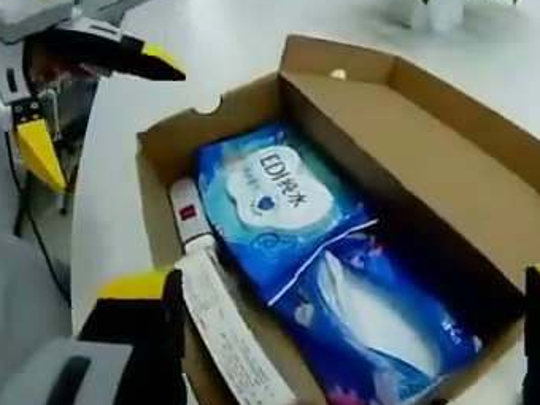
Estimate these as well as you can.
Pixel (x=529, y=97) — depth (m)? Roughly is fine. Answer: 0.31
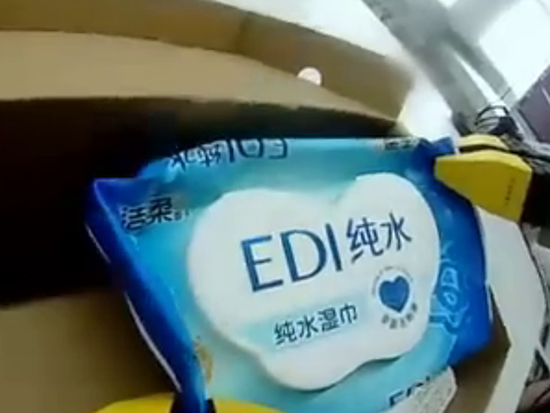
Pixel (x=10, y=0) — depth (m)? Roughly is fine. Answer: 0.16
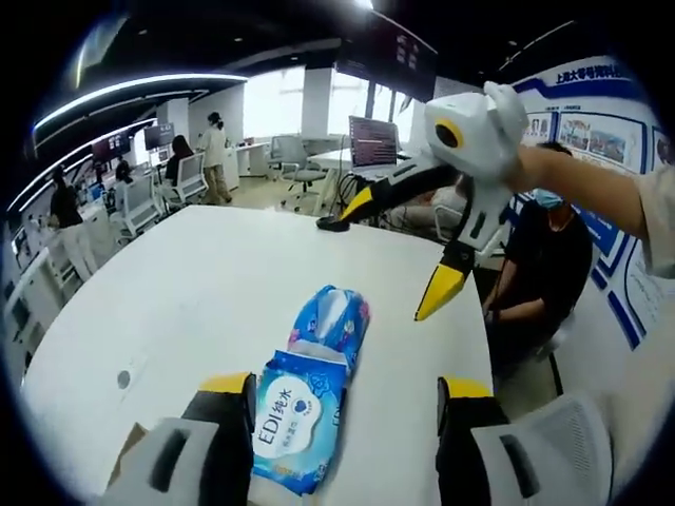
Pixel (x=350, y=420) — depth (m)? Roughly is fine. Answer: 0.24
